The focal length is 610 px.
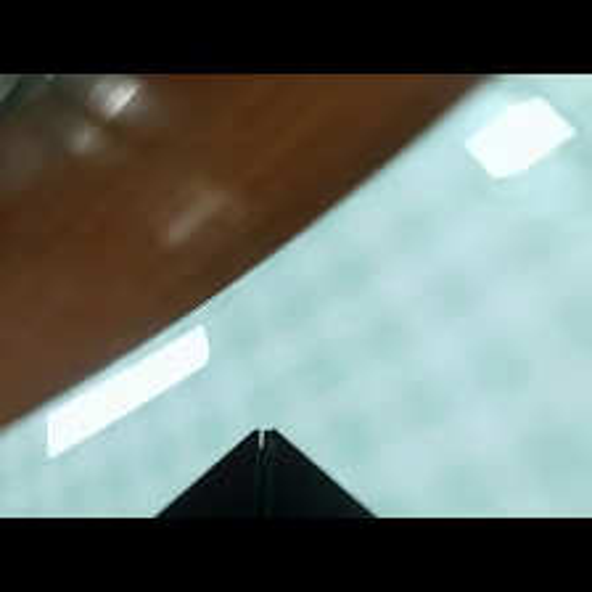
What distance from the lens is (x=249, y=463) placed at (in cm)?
16.7
